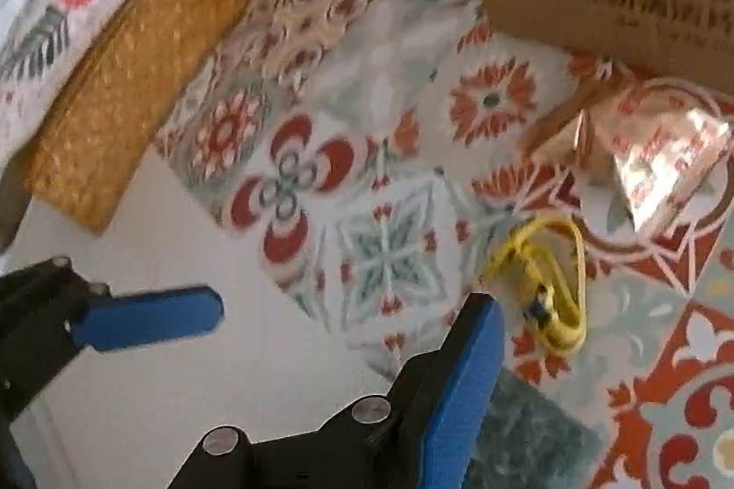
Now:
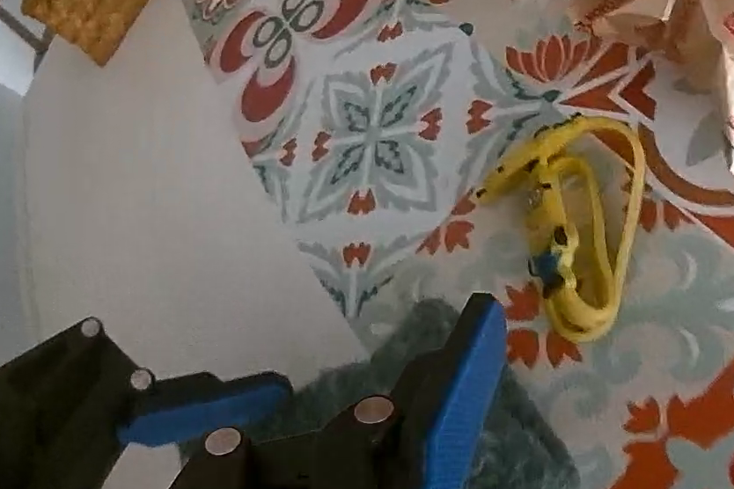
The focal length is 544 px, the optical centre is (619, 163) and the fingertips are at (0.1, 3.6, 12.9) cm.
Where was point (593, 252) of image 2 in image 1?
[563, 298]
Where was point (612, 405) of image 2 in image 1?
[598, 393]
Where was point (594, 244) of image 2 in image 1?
[562, 293]
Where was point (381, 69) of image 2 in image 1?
[381, 210]
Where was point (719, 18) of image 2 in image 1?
[608, 138]
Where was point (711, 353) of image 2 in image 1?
[651, 344]
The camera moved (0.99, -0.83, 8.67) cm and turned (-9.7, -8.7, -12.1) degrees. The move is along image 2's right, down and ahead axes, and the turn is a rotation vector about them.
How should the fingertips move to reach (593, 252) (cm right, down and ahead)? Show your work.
In image 1: (563, 298)
Lens distortion: small
Without the rotation = (563, 298) rotated by (9.7, 8.7, 12.1) degrees = (629, 198)
Parallax in y = 198 - 252 = -54 px
Pixels from centre = 198 - 163 = 35 px
Depth = (focal length * move down - pixels from centre * move ahead) / parallax = (544 * (-0.83) - 35 * 8.67) / (-54) = (-451.52 - 303.45) / (-54) = -754.97 / (-54) = 14.0 cm
Right of the camera = (x - centre x) * depth / focal length = (593 - 619) * 14.0 / 544 = -0.7 cm
Down from the camera = (y - centre y) * depth / focal length = (252 - 163) * 14.0 / 544 = 2.3 cm
From the fingertips = (right, down, depth) - fingertips = (-0.7, 2.3, 14.0) - (0.1, 3.6, 12.9) = (-0.8, -1.3, 1.1) cm
Between the fingers? maybe
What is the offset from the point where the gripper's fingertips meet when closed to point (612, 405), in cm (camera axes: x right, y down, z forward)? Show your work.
In image 1: (598, 393)
Lens distortion: large, but it has little effect on this depth
Without the rotation = (598, 393) rotated by (9.7, 8.7, 12.1) degrees = (643, 291)
Parallax in y = 291 - 405 = -114 px
Pixels from centre = 291 - 163 = 128 px
Depth = (focal length * move down - pixels from centre * move ahead) / parallax = (544 * (-0.83) - 128 * 8.67) / (-114) = (-451.52 - 1109.76) / (-114) = -1561.28 / (-114) = 13.7 cm
Right of the camera: about -0.2 cm
Down from the camera: about 6.6 cm
From the fingertips = (right, down, depth) - fingertips = (-0.2, 6.6, 13.7) - (0.1, 3.6, 12.9) = (-0.3, 3.0, 0.8) cm
Between the fingers? no
